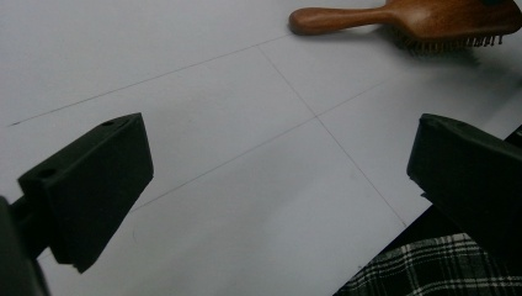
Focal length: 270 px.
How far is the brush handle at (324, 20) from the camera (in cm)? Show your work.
Real size ≈ 10.2 cm
Opposite edges: (289, 21), (389, 19)
Size in the image = √((389 - 289)² + (21 - 19)²) = 100 px
Distance from the camera = focal length · real size / size in the image = 270 · 10.2 / 100 = 27.5 cm
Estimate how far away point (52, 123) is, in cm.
18.1
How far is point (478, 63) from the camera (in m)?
0.309
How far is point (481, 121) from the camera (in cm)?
26.0
